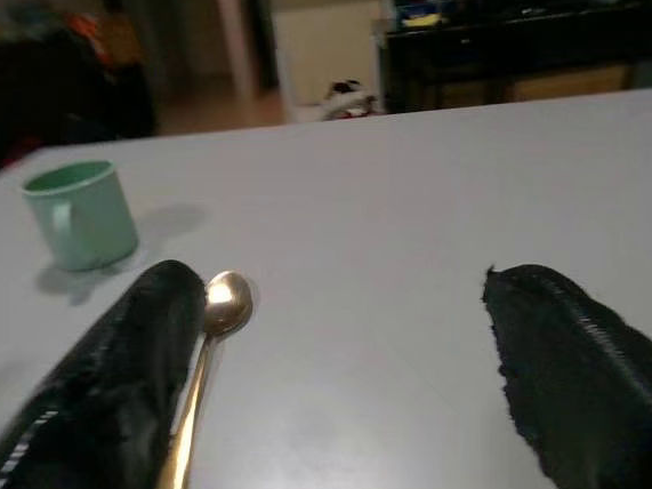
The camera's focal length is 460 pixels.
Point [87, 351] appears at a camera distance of 6.4 cm.
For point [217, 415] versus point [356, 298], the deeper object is point [356, 298].
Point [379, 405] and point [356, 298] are 9.4 cm apart.
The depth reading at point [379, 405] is 24.7 cm.
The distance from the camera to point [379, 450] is 22.4 cm.
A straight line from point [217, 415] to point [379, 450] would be 9.0 cm long.
